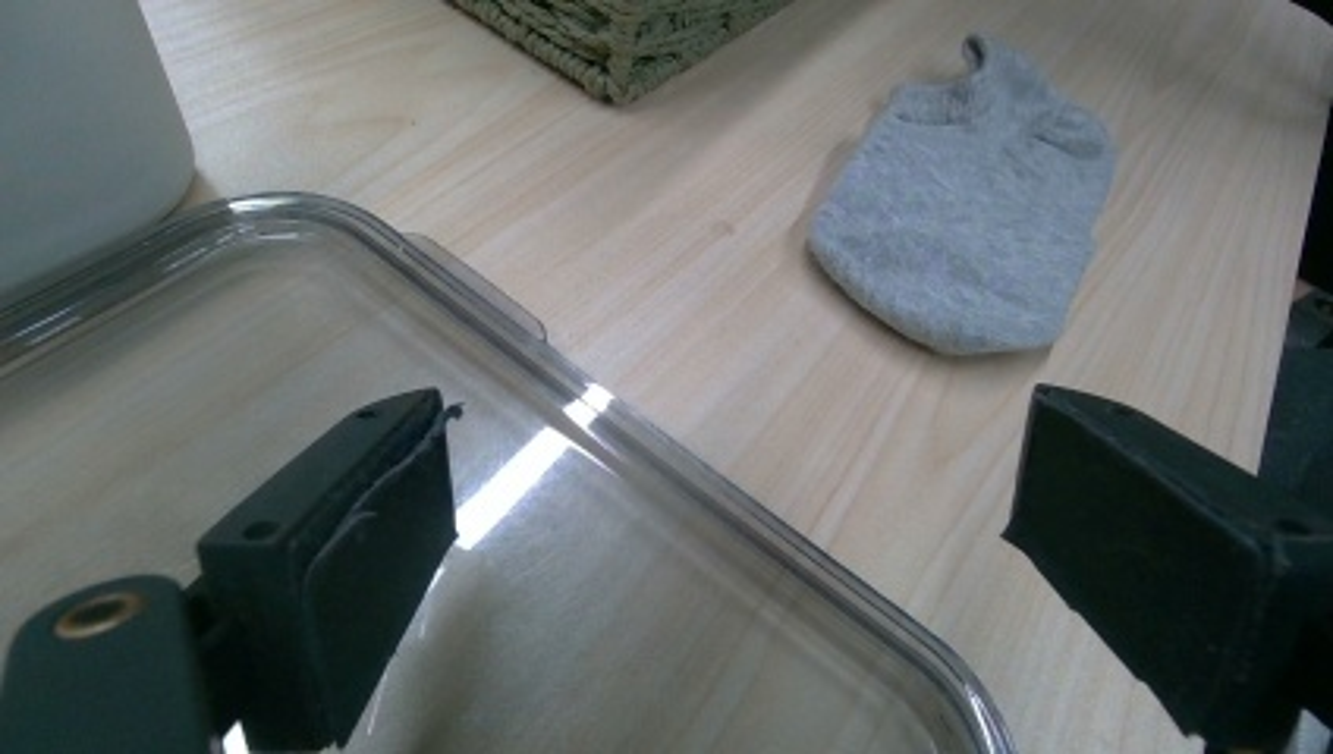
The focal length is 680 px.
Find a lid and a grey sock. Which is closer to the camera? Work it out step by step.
Lid: pixel (639, 623), depth ≈ 12.5 cm
Grey sock: pixel (951, 234), depth ≈ 20.0 cm
Comparison: 12.5 < 20.0
Closer to the camera: lid
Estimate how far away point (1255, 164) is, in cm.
26.7
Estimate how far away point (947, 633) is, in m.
0.14
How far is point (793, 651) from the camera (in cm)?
12.8
